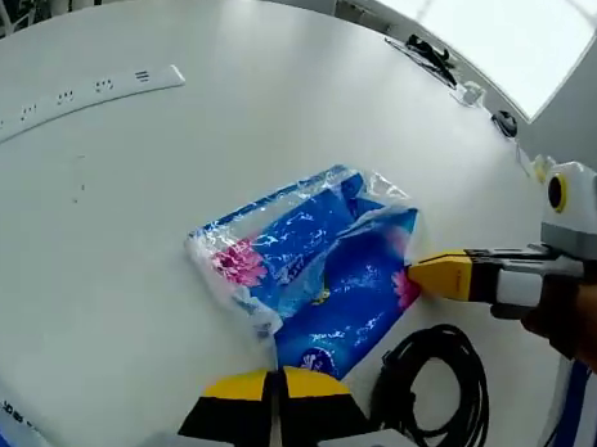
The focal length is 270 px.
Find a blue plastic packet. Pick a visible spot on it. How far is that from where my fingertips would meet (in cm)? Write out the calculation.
Where the fingertips would meet: at (270, 353), depth ≈ 12.4 cm
Blue plastic packet: at (306, 263), depth ≈ 14.2 cm
Ahead = object depth − fingertip depth = 14.2 − 12.4 = 1.8 cm
Right of the fingertips ≈ 1.9 cm
Down from the fingertips ≈ -4.3 cm
Straight-line distance = √(ahead² + right² + down²) = √(1.8² + 1.9² + (-4.3)²) = 5.0 cm
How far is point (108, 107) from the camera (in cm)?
18.1
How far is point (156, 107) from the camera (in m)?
0.20
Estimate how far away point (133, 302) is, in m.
0.12
